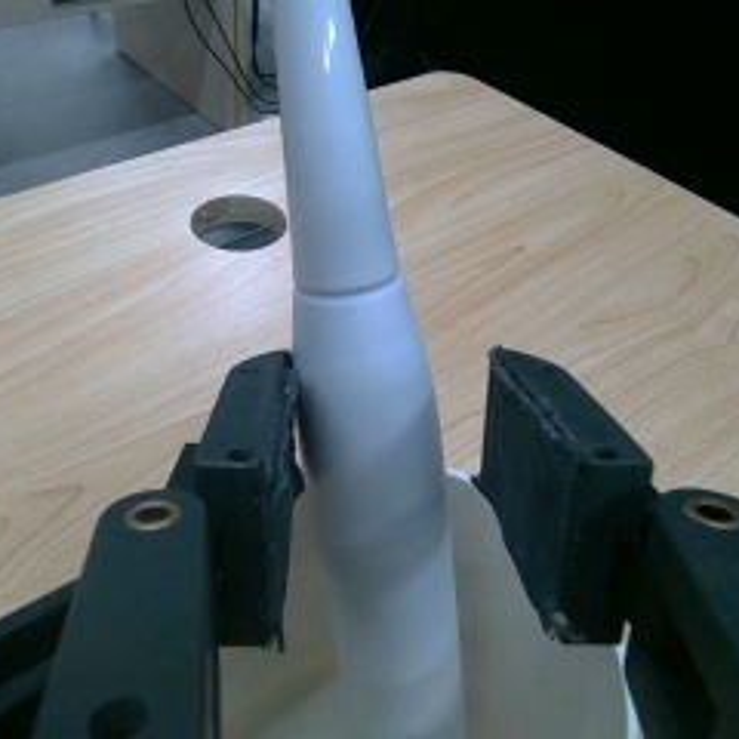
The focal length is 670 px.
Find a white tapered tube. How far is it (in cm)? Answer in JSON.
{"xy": [371, 441], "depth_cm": 9.7}
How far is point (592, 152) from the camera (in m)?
0.437
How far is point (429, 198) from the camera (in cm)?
38.1
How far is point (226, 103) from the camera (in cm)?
150.8
